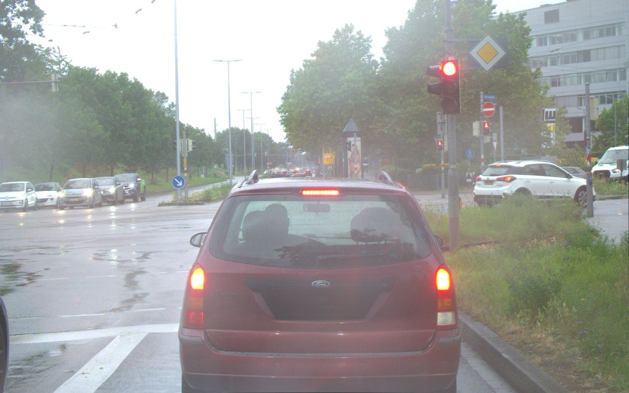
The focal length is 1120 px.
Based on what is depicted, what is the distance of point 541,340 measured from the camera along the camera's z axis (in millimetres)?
8977

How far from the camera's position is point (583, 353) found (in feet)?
27.6

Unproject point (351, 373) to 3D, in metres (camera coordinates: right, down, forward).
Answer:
(0.21, 0.96, 6.02)

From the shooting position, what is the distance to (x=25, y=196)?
2112 inches

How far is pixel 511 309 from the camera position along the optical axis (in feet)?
33.3

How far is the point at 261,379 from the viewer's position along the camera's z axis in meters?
6.03

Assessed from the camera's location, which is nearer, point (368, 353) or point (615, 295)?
point (368, 353)

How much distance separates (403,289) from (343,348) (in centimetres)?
46

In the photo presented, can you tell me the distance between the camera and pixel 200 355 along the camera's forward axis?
6057 millimetres

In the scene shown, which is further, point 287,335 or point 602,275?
point 602,275

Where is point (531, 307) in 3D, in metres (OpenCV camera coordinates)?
(1.94, 1.01, 9.90)

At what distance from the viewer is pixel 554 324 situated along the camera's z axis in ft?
30.6

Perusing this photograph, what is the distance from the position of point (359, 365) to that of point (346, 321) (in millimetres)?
247

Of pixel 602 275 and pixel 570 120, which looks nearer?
pixel 570 120

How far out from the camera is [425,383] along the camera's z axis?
6047mm

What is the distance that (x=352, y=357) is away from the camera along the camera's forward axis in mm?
6080

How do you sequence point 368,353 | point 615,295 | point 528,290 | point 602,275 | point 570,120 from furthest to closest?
1. point 602,275
2. point 615,295
3. point 528,290
4. point 570,120
5. point 368,353

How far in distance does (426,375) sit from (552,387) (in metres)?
1.62

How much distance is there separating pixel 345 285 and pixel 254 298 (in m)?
0.50

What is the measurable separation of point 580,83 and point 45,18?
6252cm

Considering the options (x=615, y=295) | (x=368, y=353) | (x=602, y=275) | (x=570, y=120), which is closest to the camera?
(x=368, y=353)

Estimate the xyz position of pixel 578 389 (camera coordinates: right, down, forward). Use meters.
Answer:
(1.74, 1.28, 7.35)

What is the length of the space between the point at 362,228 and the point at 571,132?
173 cm
